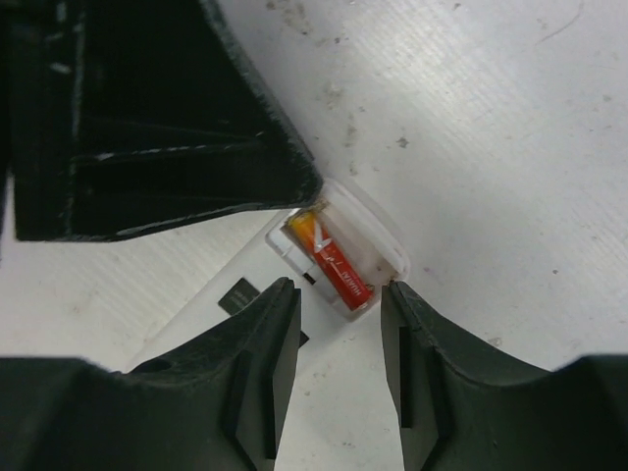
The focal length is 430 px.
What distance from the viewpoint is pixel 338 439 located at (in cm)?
20.6

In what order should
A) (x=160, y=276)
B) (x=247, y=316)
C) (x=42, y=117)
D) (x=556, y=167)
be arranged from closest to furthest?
(x=42, y=117) → (x=247, y=316) → (x=556, y=167) → (x=160, y=276)

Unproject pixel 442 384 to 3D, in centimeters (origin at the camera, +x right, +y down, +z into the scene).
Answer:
(2.0, 2.3, 6.5)

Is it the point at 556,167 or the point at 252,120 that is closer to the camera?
the point at 252,120

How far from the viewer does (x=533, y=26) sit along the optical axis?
14.5 centimetres

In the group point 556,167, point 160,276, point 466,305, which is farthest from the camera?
point 160,276

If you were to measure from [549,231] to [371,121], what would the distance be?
0.083 m

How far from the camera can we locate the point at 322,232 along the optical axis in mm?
165

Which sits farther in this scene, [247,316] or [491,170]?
[491,170]

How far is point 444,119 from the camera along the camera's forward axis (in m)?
0.159

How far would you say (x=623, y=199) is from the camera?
154mm

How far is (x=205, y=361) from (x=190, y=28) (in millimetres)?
69

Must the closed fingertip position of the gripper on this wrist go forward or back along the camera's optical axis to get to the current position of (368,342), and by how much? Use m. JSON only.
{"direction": "forward", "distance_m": 0.040}

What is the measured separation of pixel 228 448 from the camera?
0.068 m

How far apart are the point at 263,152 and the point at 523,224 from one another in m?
0.108

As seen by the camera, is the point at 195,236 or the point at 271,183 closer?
the point at 271,183

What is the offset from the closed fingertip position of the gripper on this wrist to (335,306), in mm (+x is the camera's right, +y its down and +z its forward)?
(0, 11, 27)

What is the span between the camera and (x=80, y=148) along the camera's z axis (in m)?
0.092

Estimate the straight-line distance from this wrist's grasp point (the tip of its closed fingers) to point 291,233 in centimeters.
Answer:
3.1

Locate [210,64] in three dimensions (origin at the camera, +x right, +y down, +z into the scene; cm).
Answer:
(-2.4, -3.9, 10.0)

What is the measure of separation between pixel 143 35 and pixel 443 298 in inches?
5.63

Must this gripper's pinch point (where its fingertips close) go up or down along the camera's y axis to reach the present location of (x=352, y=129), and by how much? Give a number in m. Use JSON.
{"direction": "up", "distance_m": 0.060}

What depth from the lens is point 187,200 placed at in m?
0.123

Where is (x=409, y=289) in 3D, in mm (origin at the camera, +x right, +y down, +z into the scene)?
(30, 17, 129)

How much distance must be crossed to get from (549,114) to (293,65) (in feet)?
0.323

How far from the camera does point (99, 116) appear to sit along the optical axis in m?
0.099

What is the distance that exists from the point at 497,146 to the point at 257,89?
0.098 m
